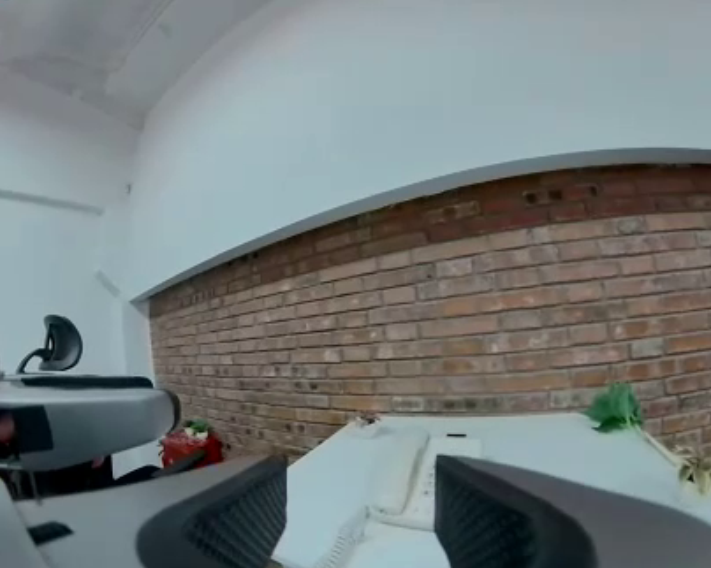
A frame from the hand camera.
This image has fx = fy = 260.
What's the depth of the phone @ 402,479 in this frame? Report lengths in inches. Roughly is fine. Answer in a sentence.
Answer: In this image, the depth of the phone @ 402,479 is roughly 13 in.
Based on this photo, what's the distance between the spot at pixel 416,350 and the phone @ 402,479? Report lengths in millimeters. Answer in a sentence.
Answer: The phone @ 402,479 lies at a distance from the spot at pixel 416,350 of about 470 mm.
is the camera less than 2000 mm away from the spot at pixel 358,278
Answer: yes
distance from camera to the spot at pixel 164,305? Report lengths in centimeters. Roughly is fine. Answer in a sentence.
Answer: The camera is separated from the spot at pixel 164,305 by 152 cm.
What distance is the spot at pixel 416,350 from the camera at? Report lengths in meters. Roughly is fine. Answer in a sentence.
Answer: The distance from the camera to the spot at pixel 416,350 is 0.78 m.
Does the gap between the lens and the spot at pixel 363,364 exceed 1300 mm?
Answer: no
